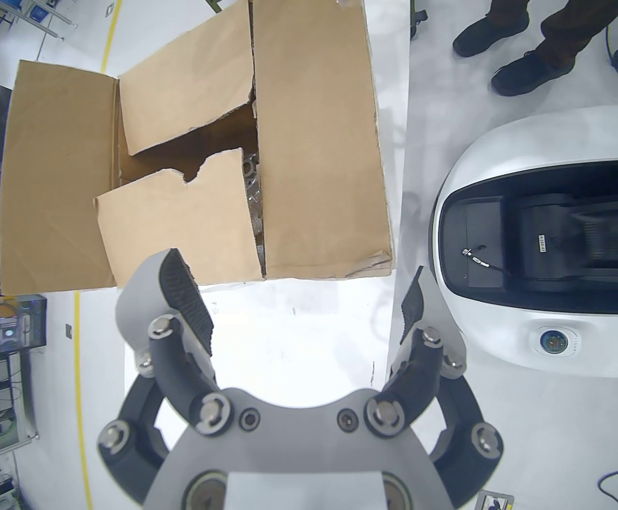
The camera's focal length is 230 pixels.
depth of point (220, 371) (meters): 0.43
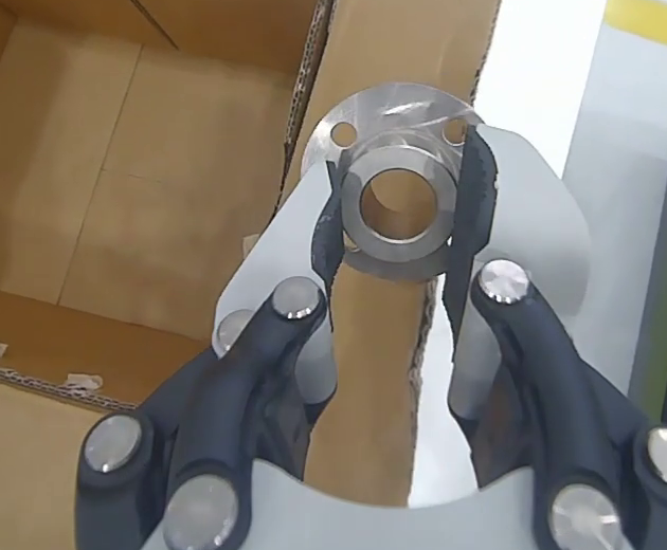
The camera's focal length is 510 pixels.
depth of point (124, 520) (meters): 0.07
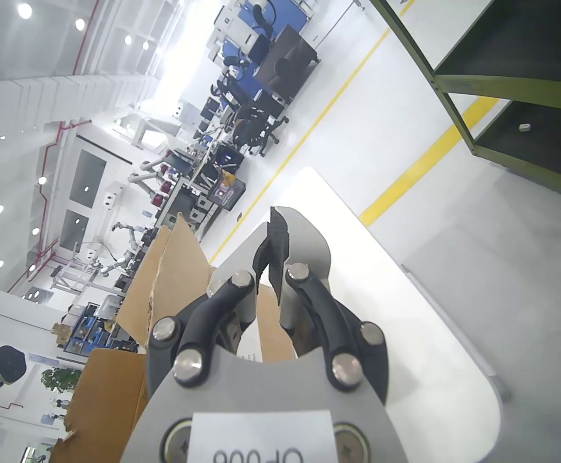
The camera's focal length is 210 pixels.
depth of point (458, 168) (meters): 0.71
